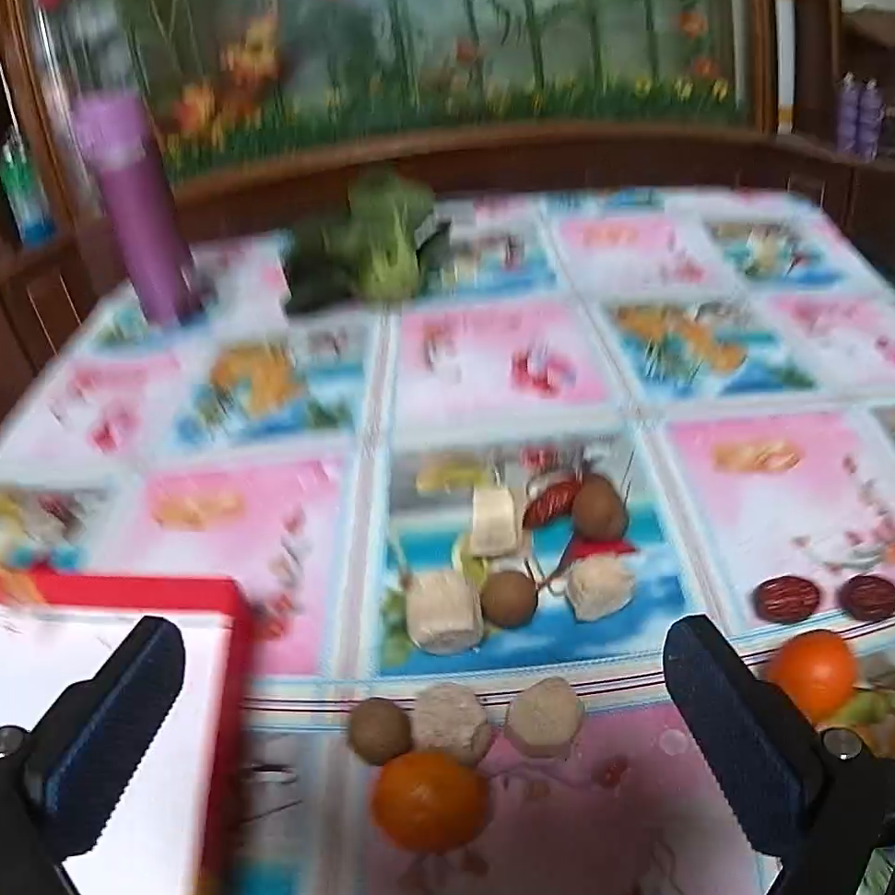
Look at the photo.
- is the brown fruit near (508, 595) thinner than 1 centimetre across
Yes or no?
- No.
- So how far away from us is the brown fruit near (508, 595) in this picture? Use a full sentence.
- The brown fruit near (508, 595) sits 19.8 centimetres from the camera.
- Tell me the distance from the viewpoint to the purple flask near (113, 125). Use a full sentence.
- In camera coordinates, the purple flask near (113, 125) has a depth of 35.5 centimetres.
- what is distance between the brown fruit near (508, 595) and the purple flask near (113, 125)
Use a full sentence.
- The distance from the brown fruit near (508, 595) to the purple flask near (113, 125) is 45.9 centimetres.
